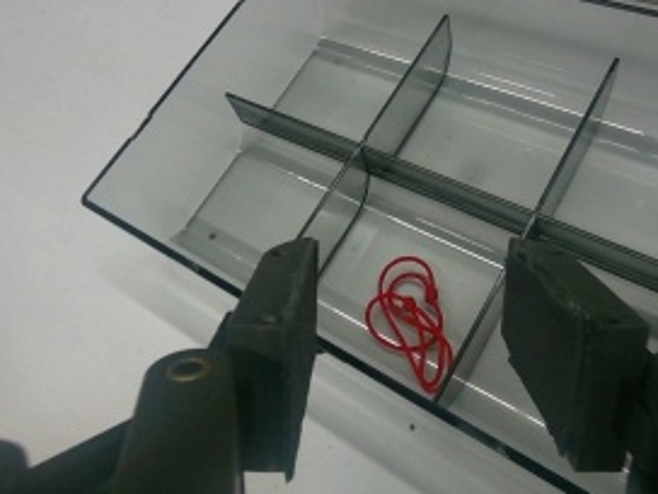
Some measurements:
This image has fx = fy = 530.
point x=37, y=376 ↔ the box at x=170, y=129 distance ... 10 centimeters
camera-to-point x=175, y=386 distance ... 7 centimeters
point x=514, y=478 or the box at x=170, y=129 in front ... point x=514, y=478
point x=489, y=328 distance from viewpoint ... 16 centimeters
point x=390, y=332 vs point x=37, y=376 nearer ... point x=390, y=332
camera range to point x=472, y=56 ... 19 centimeters
